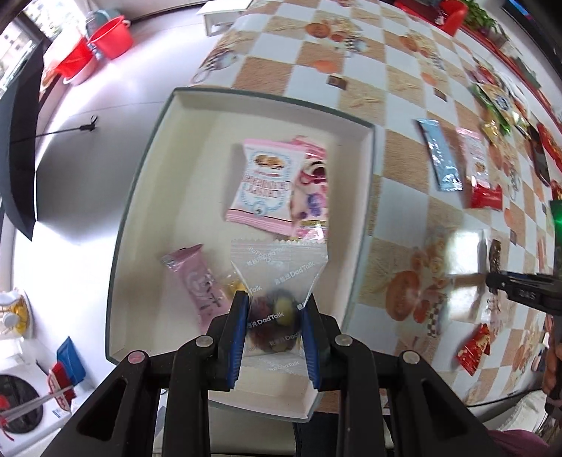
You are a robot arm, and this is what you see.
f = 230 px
* **the point at 268,410 distance to camera:** 0.162 m
* **the pink-purple packet located at 311,188 distance from lens:** 0.201 m
* **the point at 322,288 z distance from camera:** 0.200 m
* **the pink bar located at 200,288 z distance from camera:** 0.192 m
